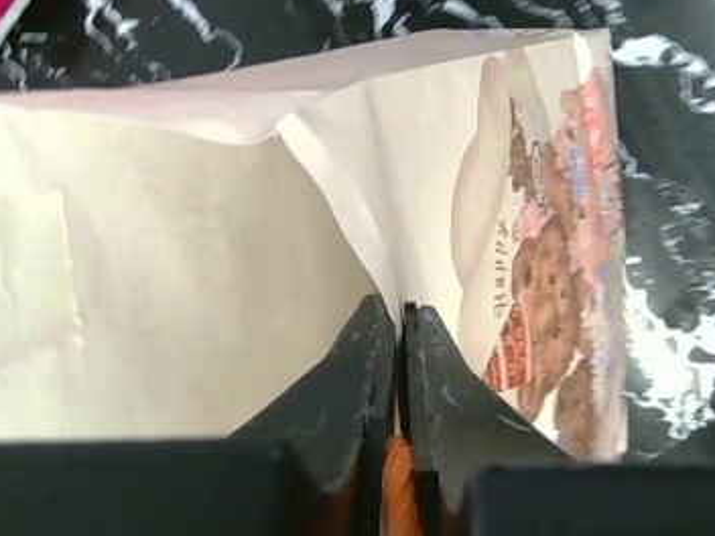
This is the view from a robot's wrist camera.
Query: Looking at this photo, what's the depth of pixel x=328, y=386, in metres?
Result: ~0.099 m
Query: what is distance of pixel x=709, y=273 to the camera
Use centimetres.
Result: ~38.9 cm
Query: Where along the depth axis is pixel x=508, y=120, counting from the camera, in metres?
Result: ~0.199 m
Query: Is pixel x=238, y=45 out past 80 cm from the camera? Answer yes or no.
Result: No
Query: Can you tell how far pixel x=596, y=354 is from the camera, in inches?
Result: ~10.5 in
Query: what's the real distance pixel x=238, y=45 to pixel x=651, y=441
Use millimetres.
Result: ~311 mm
